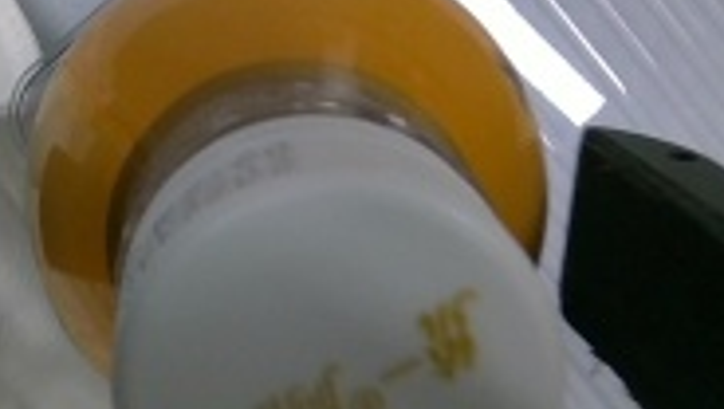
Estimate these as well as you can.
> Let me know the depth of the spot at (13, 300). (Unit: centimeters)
approximately 16.5 centimeters
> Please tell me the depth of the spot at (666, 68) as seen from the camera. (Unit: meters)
approximately 0.241 meters
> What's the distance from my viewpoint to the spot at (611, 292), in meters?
approximately 0.098 meters
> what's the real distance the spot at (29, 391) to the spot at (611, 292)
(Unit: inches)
approximately 4.7 inches
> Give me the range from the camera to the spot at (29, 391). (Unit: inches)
approximately 6.5 inches
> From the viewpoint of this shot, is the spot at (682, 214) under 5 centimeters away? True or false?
false
